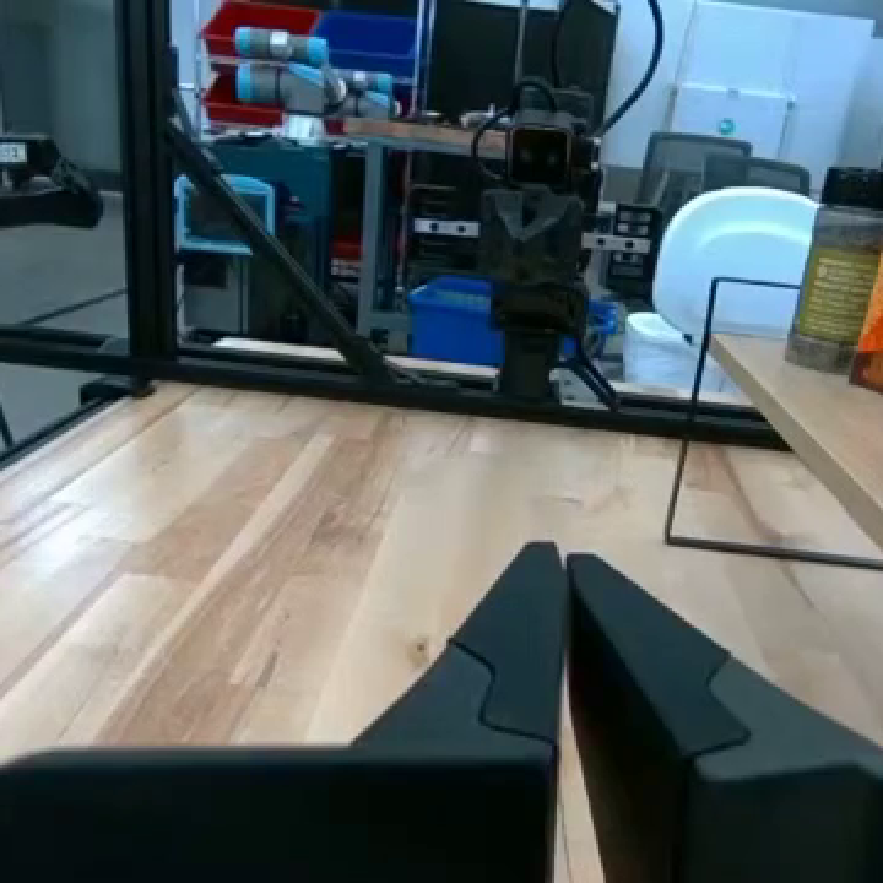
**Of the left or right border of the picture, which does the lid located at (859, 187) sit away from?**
left

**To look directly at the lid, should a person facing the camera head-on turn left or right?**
left

